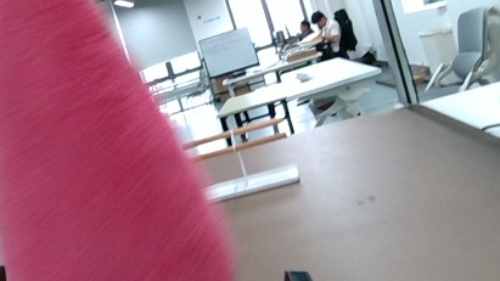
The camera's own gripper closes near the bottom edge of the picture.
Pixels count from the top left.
How far are the fingers' ends from the crimson-pink fluffy cloth at column 117, row 245 (centimeters)? Answer in JSON.
Answer: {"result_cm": 2.2}
